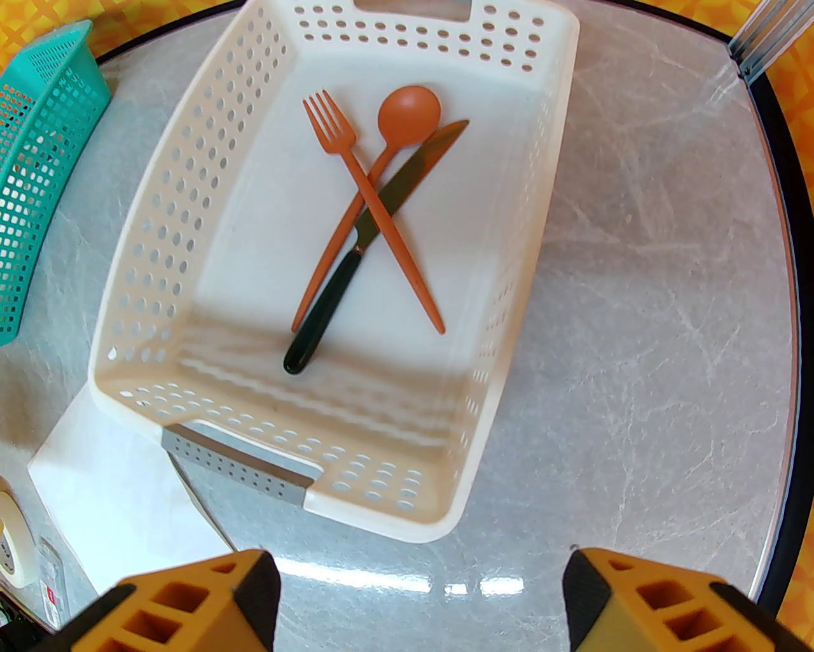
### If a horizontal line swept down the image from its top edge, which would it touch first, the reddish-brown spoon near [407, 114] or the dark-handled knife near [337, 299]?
the reddish-brown spoon

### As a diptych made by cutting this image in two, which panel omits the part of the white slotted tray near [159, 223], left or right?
right

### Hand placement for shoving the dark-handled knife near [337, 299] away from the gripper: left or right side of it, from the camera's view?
right

